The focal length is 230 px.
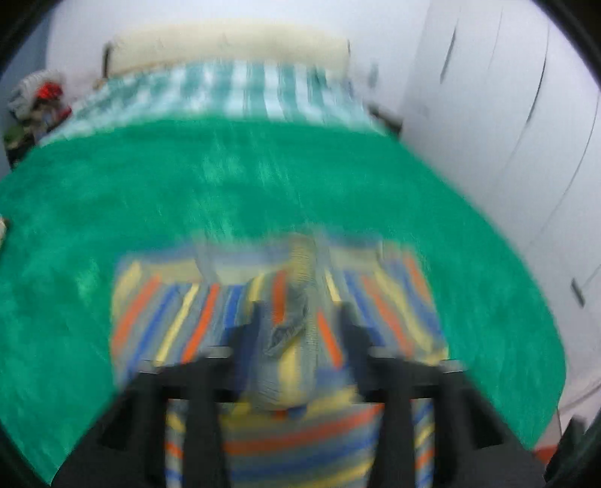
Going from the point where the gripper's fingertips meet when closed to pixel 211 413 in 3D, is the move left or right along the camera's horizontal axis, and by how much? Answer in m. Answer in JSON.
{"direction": "left", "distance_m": 0.023}

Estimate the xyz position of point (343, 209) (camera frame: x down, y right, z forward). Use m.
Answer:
(-0.068, 0.080, 0.398)

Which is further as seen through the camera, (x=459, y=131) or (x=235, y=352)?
(x=459, y=131)

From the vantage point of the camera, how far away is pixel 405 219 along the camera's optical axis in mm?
420

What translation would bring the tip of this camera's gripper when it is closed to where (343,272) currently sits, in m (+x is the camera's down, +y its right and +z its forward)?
(-0.003, 0.059, 0.163)

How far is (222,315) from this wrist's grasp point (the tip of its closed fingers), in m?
0.12

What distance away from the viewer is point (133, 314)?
19.5 cm

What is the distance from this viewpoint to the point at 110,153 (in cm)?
43.0

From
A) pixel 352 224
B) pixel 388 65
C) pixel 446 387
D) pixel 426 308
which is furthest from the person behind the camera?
pixel 388 65

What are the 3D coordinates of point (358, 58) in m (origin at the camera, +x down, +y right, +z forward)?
(-1.454, 0.469, 1.293)

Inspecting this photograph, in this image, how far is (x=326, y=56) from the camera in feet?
3.70

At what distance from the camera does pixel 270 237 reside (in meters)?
0.32

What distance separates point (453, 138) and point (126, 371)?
180.8cm

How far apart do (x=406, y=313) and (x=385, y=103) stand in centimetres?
198.1

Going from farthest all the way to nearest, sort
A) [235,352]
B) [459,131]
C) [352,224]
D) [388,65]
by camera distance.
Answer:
[388,65] > [459,131] > [352,224] > [235,352]

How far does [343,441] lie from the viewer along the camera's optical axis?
156 millimetres

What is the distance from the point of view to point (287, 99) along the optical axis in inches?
40.91

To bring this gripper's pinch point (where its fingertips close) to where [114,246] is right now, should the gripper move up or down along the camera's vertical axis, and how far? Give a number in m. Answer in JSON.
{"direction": "up", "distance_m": 0.036}

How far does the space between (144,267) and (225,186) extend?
0.675 ft

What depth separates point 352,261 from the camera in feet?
1.02

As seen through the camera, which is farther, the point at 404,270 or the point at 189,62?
the point at 189,62

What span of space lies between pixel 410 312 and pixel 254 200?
0.29 metres

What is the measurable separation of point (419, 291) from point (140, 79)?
1.49 meters

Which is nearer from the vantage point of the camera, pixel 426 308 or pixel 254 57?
pixel 426 308

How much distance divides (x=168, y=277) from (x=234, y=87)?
1135mm

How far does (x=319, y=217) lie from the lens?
36.8cm

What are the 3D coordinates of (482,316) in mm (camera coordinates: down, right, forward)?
(117, 318, 291)
